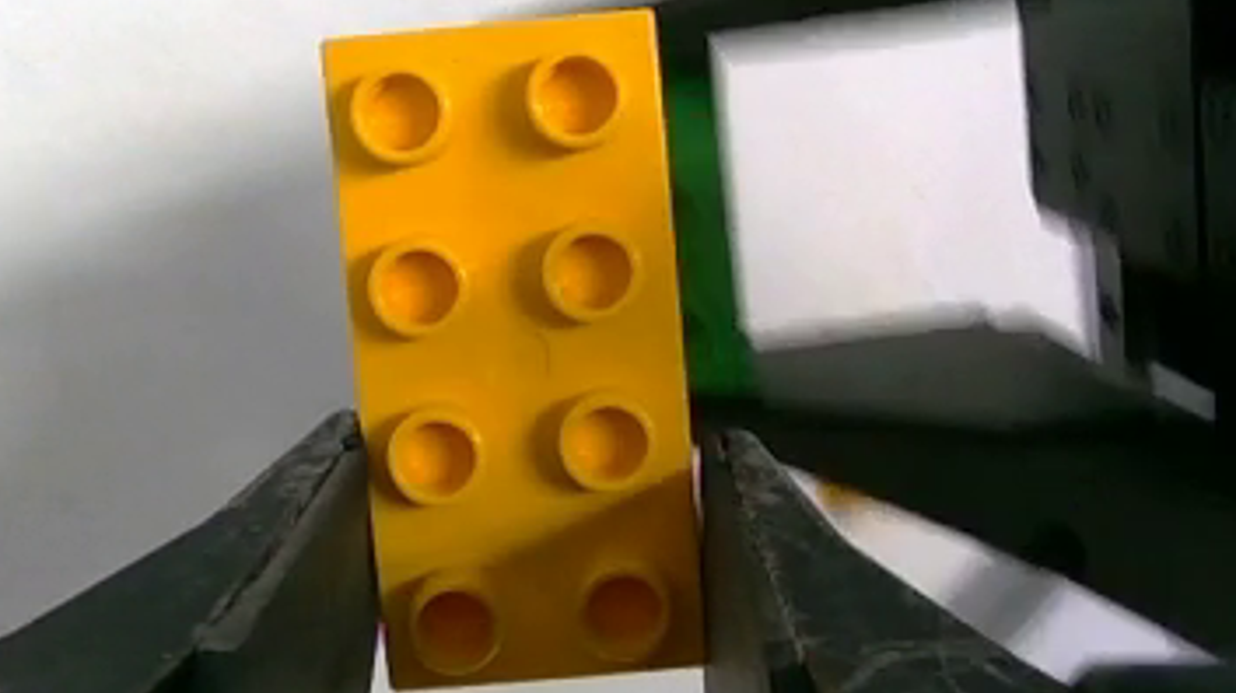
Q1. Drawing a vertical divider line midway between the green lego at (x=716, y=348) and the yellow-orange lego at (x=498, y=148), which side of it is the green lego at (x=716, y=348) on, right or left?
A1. right

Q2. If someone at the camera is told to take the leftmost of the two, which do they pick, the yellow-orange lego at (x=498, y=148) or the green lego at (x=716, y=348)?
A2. the yellow-orange lego

